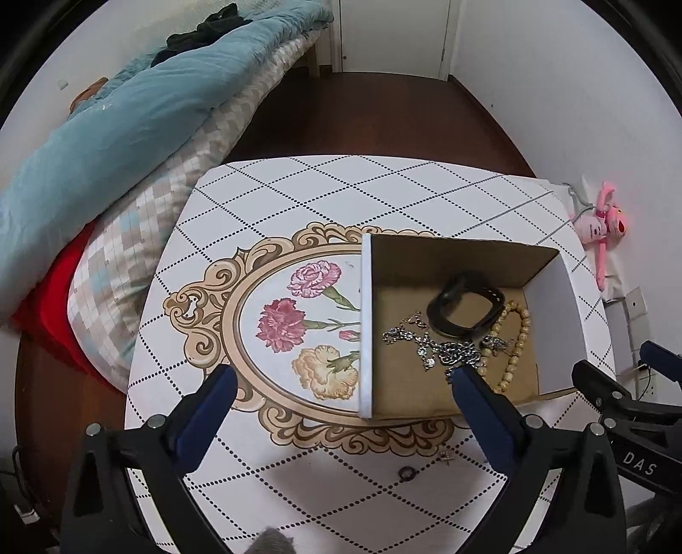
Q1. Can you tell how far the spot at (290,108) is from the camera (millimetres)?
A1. Maybe 1213 mm.

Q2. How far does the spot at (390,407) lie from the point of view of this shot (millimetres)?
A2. The spot at (390,407) sits about 186 mm away.

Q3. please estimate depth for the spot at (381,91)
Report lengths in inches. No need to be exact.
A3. Around 52 in.

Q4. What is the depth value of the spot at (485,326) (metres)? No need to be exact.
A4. About 0.19 m.

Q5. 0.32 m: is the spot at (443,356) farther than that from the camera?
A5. no

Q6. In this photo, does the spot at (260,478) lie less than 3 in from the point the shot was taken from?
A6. no

